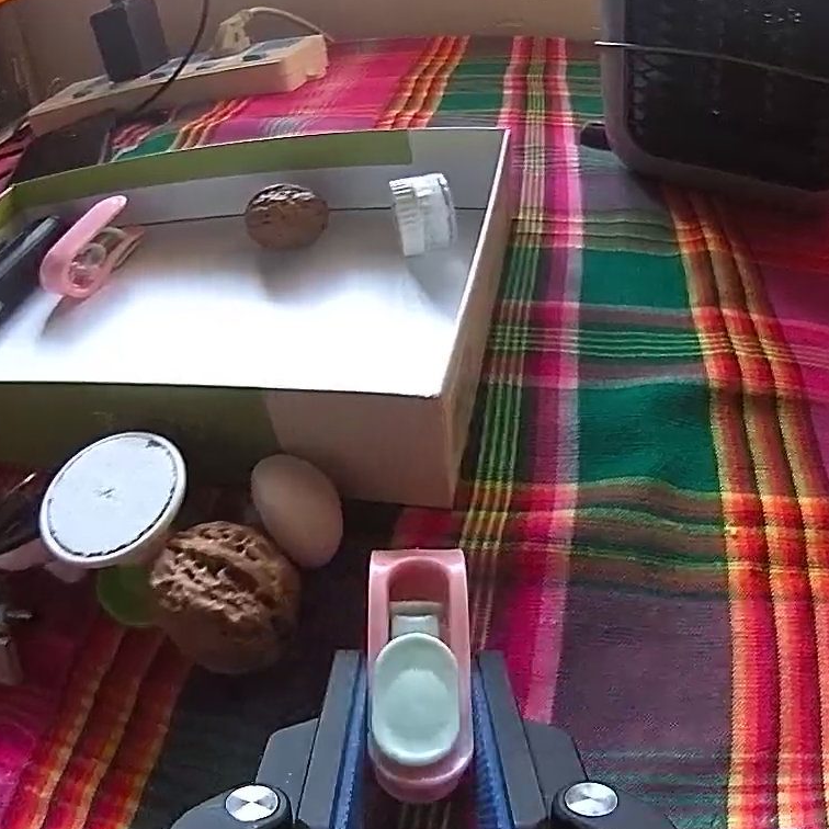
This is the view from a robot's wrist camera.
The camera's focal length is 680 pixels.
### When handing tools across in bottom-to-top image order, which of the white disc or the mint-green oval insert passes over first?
the mint-green oval insert

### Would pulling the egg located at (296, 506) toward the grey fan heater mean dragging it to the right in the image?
yes

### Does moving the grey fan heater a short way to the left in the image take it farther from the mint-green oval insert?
no

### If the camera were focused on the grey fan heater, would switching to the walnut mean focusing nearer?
yes

